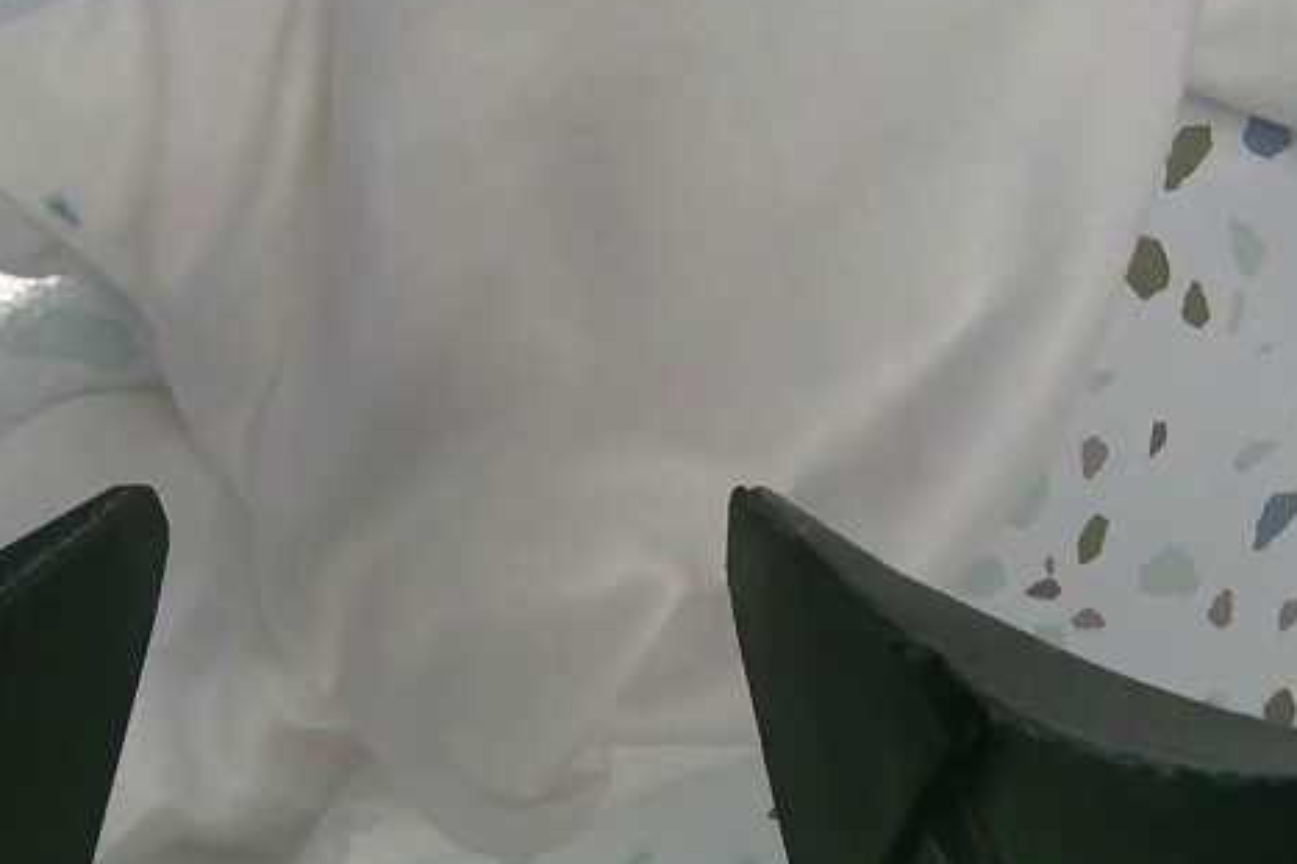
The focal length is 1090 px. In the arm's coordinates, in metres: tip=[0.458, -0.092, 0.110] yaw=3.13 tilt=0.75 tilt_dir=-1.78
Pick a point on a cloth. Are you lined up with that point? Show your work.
Cloth: pixel (665, 123)
Spot straight below the gripper: (381, 392)
Error right in the image ≈ 0.050 m
Error up in the image ≈ 0.057 m
Image right, in the arm's axes = (cos(yaw), sin(yaw)) = (cos(3.13), sin(3.13)) = (-1.000, 0.012)
Image up, in the arm's axes = (-sin(yaw), cos(yaw)) = (-0.012, -1.000)
Move = error right * image right + error up * image up = 0.050 * (-1.000, 0.012) + 0.057 * (-0.012, -1.000) = (-0.051, -0.056) m
Target = tip + move = (0.458, -0.092) + (-0.051, -0.056) = (0.407, -0.148) m
Distance to move = sqrt((-0.051)^2 + (-0.056)^2) = 0.076 m
Lined up (within 0.02 m)? 0.076 >= 0.02, so no
